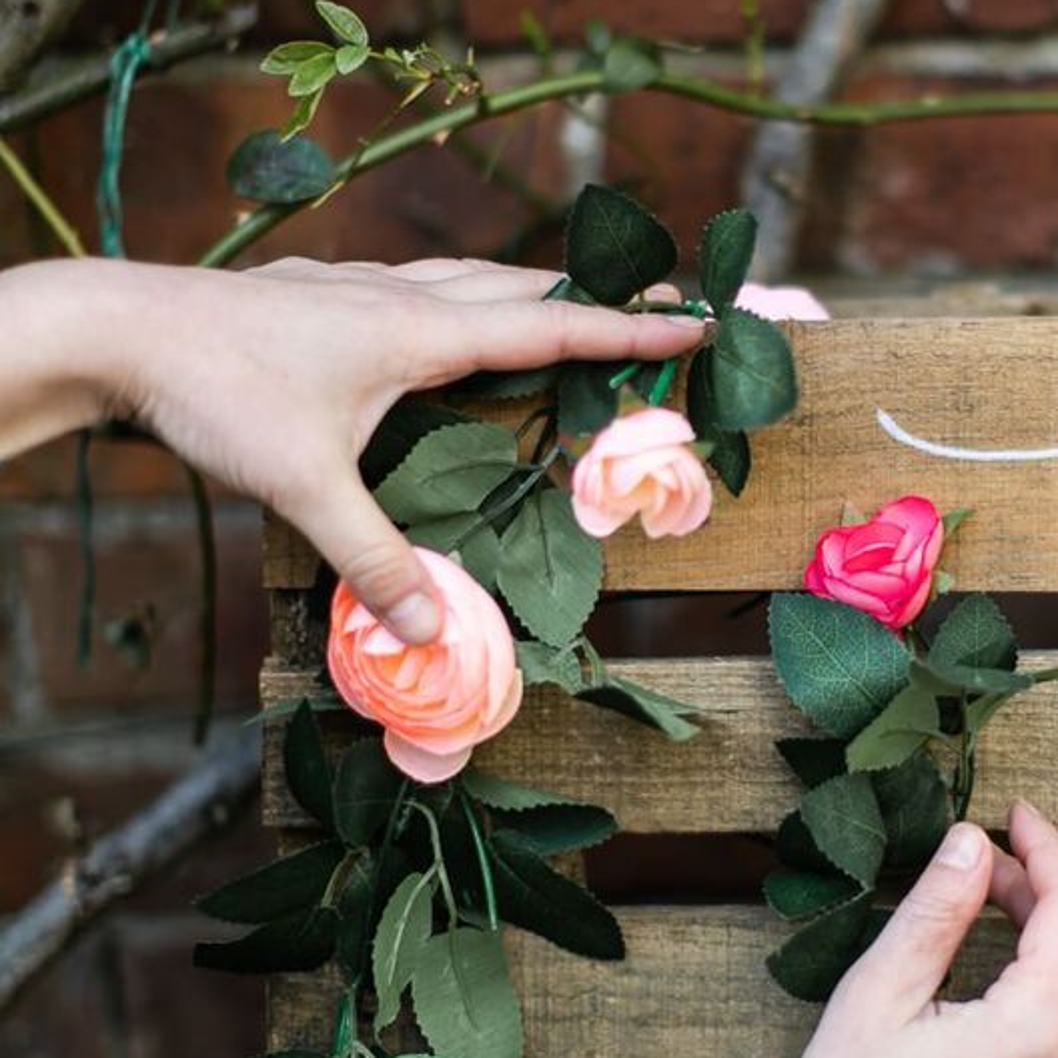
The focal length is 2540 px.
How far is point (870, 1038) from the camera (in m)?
0.774
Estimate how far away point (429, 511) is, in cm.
79.0
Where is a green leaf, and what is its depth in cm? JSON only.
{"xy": [469, 1002], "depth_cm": 80.7}
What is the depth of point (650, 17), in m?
1.031
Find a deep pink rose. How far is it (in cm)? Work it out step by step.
Pixel: (880, 562)
Opposite edges: (808, 592), (944, 530)
Size in the image = √((944 − 808)² + (592 − 530)²) = 149 px
True size ≈ 4.7 cm
Distance = focal length × true size ÷ size in the image = 2540 × 4.7 ÷ 149 = 80.1 cm
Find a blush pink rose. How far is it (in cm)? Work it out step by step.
Pixel: (429, 674)
Opposite edges: (345, 584), (473, 746)
Size in the image = √((473 − 345)² + (746 − 584)²) = 206 px
True size ≈ 6.3 cm
Distance = focal length × true size ÷ size in the image = 2540 × 6.3 ÷ 206 = 77.7 cm
